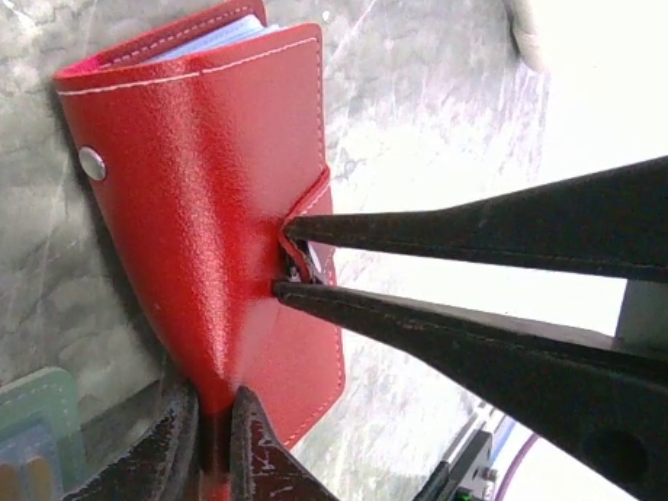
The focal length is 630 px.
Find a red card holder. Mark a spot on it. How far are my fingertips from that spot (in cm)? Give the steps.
Where the fingertips would meet: pixel (222, 400), depth ≈ 14.9 cm
Red card holder: pixel (196, 127), depth ≈ 11.4 cm
Forward = object depth - fingertip depth = 11.4 - 14.9 = -3.5 cm
Right of the fingertips ≈ -0.3 cm
Down from the fingertips ≈ -5.4 cm
Total distance = √(forward² + right² + down²) = √((-3.5)² + (-0.3)² + (-5.4)²) = 6.4 cm
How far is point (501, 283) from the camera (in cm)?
45.1
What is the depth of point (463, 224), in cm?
11.1
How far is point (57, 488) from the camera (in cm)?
12.8
